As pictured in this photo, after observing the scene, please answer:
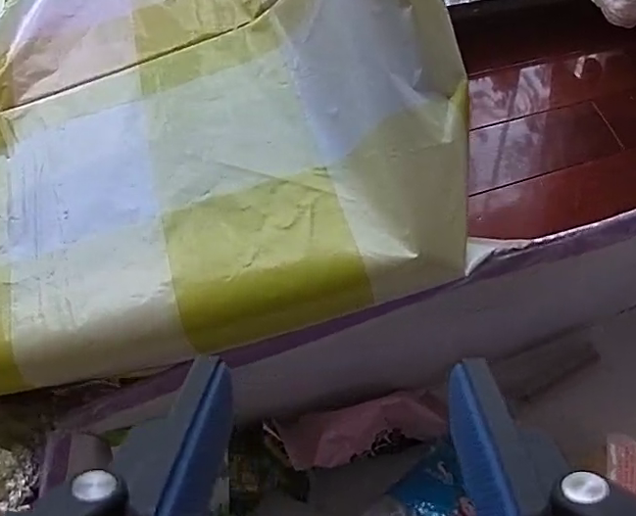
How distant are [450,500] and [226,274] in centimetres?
12.6

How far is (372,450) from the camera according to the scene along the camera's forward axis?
25.6 centimetres

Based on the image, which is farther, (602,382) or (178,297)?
(602,382)

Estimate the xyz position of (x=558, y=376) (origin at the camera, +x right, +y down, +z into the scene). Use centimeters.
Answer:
(11.9, 6.0, 28.0)

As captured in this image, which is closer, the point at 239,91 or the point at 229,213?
the point at 229,213

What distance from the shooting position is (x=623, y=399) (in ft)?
0.895

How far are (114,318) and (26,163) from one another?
0.080 metres

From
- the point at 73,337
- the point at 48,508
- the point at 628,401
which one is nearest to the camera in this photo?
the point at 48,508

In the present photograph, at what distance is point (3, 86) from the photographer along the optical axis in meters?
0.226

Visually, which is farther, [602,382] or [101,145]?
[602,382]

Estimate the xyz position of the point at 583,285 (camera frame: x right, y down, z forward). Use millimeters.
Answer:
(112, 13, 238)

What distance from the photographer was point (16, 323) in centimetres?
17.6

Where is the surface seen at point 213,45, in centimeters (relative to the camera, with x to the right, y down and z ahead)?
(-4.2, -8.3, 22.3)

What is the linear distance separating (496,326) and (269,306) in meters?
0.115

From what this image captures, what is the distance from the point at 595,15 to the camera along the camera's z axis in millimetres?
1116

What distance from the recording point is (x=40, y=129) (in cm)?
21.5

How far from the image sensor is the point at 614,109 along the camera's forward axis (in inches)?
39.75

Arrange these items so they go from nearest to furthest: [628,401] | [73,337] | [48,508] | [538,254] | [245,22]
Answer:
[48,508] < [73,337] < [538,254] < [245,22] < [628,401]

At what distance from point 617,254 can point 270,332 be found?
14.1 centimetres

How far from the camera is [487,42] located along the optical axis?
1110mm

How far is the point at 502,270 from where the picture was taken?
20.1 centimetres

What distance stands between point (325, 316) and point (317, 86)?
0.259 feet

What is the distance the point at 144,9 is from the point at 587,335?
26.7cm
